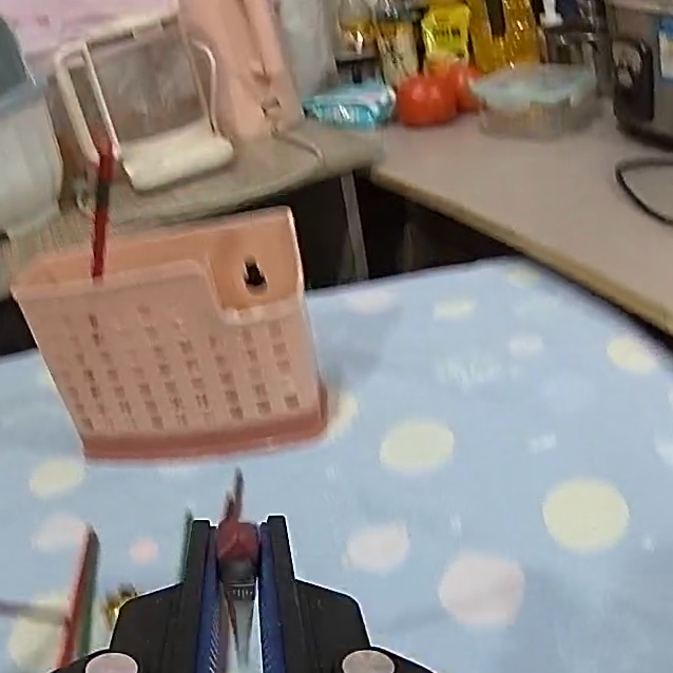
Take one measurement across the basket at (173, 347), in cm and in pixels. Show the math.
True size: about 16.1 cm
Edges: (148, 231), (193, 458)
Apparent size = sqrt((193 - 148)^2 + (458 - 231)^2) = 231 px
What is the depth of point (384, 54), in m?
1.004
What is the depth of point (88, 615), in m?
0.360
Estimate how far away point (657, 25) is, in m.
0.553
